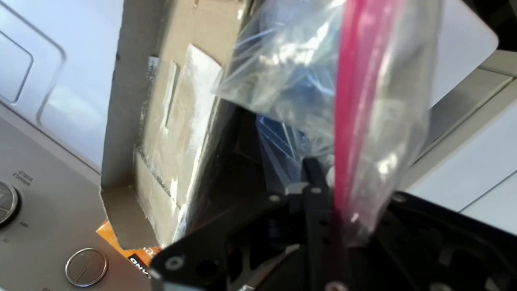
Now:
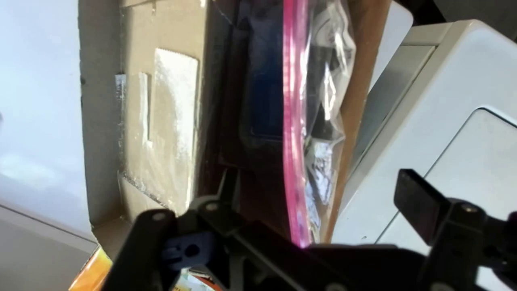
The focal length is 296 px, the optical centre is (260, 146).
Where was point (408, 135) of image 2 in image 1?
[457, 164]
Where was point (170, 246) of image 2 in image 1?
on the gripper
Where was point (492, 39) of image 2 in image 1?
out of view
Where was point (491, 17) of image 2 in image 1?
out of view
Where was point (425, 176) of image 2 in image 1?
[462, 210]
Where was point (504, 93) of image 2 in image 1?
out of view
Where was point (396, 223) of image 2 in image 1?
hidden
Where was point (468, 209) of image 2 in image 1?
on the gripper
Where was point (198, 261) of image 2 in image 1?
on the gripper
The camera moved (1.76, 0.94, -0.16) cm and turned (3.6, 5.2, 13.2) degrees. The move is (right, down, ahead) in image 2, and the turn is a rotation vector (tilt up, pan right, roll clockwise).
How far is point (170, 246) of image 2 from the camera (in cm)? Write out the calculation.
Match in image 1: it moves with the camera, so can't triangulate
Estimated depth ≈ 10.4 cm
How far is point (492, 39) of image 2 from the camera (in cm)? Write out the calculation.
Match in image 1: out of view, so can't triangulate
Estimated depth ≈ 37.9 cm
